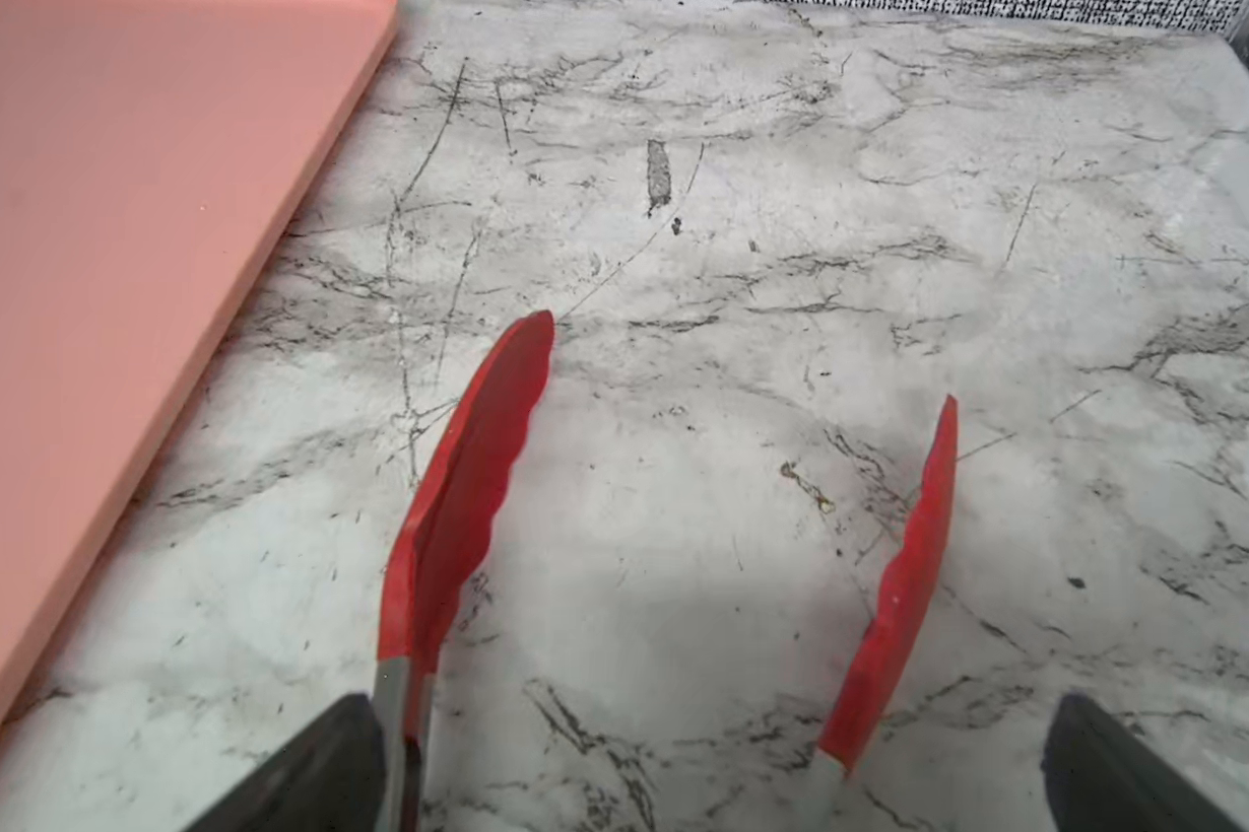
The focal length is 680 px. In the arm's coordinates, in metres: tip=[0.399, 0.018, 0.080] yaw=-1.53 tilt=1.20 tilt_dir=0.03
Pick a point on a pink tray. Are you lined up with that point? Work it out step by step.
Pink tray: at (51, 136)
Where the gripper would land if it went straight down: (697, 829)
Error right in the picture ≈ -0.257 m
Error up in the picture ≈ 0.212 m
Picture right, in the arm's axes = (cos(yaw), sin(yaw)) = (cos(-1.53), sin(-1.53)) = (0.041, -0.999)
Picture up, in the arm's axes = (-sin(yaw), cos(yaw)) = (0.999, 0.041)
Move = error right * picture right + error up * picture up = -0.257 * (0.041, -0.999) + 0.212 * (0.999, 0.041) = (0.201, 0.265) m
New position = tip + move = (0.399, 0.018) + (0.201, 0.265) = (0.600, 0.283) m
Length of the move = sqrt(0.201^2 + 0.265^2) = 0.333 m
Lined up (within 0.02 m)? 0.333 >= 0.02, so no
